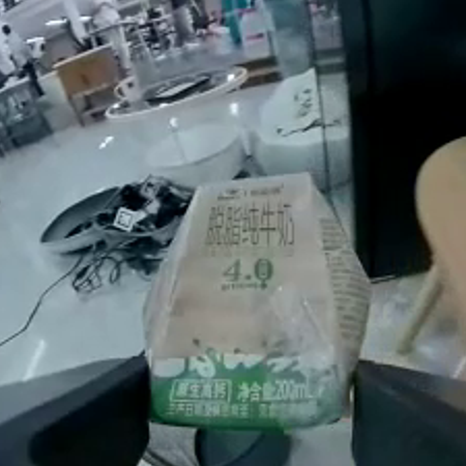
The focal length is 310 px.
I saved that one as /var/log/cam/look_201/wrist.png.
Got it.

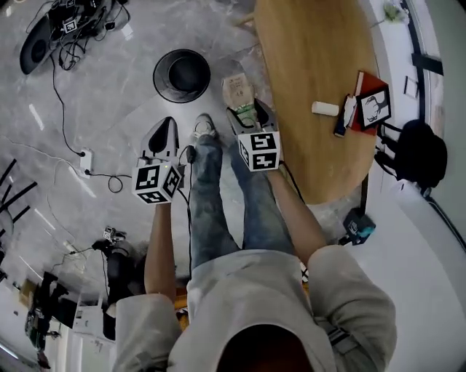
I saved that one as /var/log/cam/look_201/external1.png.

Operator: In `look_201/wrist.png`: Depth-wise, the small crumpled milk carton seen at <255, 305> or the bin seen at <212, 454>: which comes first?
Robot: the small crumpled milk carton
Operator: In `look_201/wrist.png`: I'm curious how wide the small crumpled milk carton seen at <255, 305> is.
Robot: 7.3 centimetres
